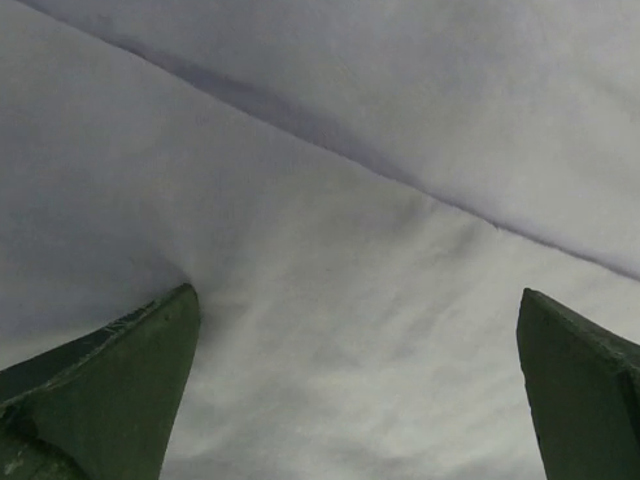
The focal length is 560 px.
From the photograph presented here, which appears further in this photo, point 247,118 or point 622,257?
point 622,257

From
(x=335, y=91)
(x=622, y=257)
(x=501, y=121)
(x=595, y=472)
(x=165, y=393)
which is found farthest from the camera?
(x=622, y=257)

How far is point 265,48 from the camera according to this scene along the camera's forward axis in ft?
0.453

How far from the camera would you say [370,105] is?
156 millimetres

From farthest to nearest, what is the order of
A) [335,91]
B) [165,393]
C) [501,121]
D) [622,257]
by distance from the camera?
[622,257], [501,121], [335,91], [165,393]

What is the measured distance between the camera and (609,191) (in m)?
0.213

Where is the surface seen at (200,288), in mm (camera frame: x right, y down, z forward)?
(-32, 13, 156)

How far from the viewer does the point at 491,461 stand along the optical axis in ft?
0.816

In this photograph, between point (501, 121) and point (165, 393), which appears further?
point (501, 121)

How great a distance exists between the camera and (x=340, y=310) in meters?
0.180

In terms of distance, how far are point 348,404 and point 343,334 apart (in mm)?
30

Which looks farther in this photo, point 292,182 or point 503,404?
point 503,404

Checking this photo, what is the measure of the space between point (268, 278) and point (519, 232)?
0.316 ft

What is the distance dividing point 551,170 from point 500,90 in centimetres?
4.1

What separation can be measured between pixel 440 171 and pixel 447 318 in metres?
0.057

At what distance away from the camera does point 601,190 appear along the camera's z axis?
8.27 inches

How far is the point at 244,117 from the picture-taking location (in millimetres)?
143

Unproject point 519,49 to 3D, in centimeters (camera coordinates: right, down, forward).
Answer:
(6.2, -5.9, 16.9)

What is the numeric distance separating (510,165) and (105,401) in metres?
0.144

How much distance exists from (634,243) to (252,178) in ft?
0.574

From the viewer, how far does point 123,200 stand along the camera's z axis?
0.139 meters

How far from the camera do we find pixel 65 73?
0.123 meters

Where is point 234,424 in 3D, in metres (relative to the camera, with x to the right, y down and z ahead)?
(-0.027, 0.058, 0.179)
